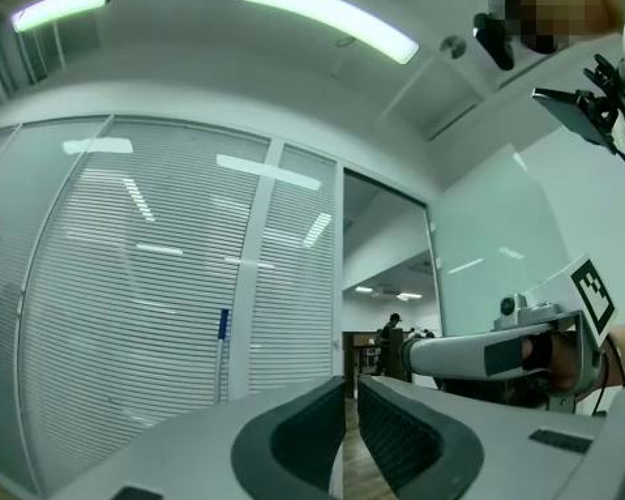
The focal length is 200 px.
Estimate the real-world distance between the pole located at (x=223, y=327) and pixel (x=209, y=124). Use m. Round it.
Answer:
1.26 m.
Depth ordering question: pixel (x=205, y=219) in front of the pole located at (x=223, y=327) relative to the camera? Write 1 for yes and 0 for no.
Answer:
0
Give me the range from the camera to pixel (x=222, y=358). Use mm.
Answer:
759 mm.
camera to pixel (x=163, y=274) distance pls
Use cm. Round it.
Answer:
82 cm.
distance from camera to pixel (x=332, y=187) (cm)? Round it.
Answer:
133 cm.
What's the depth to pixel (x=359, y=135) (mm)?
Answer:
1683 mm.
